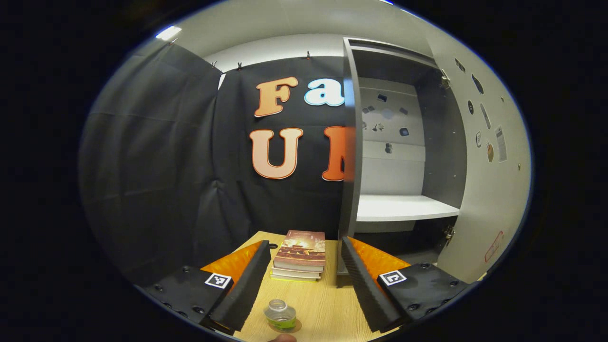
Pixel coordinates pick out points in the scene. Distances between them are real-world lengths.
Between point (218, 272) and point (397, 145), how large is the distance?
68.3cm

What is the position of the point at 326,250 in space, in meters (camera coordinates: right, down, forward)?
(0.108, 0.430, 0.625)

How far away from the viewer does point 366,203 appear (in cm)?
42.0

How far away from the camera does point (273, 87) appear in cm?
80.9

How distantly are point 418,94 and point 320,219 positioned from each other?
91.1 centimetres

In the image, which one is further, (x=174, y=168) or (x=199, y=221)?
(x=199, y=221)

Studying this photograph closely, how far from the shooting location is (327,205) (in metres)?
0.75

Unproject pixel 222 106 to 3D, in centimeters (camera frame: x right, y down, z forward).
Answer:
(-55.0, -49.3, 83.5)

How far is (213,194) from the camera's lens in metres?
0.80

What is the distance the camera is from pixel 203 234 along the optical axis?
67.4 centimetres

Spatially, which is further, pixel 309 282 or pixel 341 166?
pixel 341 166

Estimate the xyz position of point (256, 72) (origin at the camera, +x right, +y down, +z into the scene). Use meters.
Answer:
(-0.339, -0.801, 0.839)

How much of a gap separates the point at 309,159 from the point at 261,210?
17.26 inches

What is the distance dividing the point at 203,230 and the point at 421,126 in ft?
4.32

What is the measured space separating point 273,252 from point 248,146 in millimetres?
676

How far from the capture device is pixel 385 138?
566 mm

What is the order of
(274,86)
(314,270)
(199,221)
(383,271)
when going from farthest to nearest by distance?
1. (274,86)
2. (199,221)
3. (314,270)
4. (383,271)

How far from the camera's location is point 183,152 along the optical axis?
0.62m

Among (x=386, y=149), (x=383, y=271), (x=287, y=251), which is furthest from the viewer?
(x=386, y=149)

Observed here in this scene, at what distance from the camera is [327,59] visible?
765 mm

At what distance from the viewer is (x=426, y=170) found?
0.50 m

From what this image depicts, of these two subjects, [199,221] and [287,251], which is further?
[199,221]

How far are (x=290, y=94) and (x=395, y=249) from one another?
1007mm
